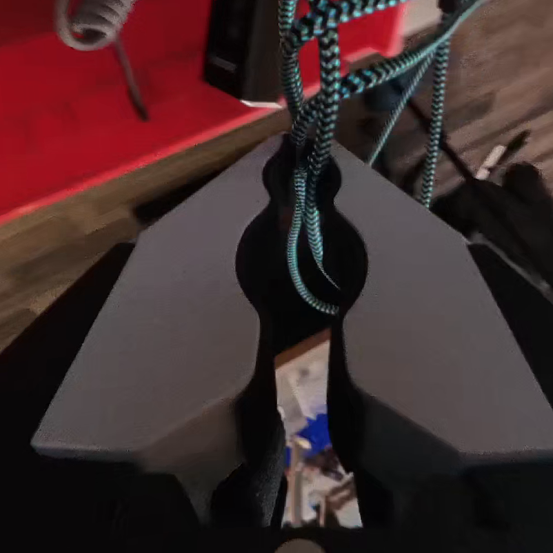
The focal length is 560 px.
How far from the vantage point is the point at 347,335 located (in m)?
0.081

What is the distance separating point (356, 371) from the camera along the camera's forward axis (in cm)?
7.6

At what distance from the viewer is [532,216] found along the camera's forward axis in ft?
5.266

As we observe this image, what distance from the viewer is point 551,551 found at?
5.7 cm

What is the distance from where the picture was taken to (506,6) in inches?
67.29
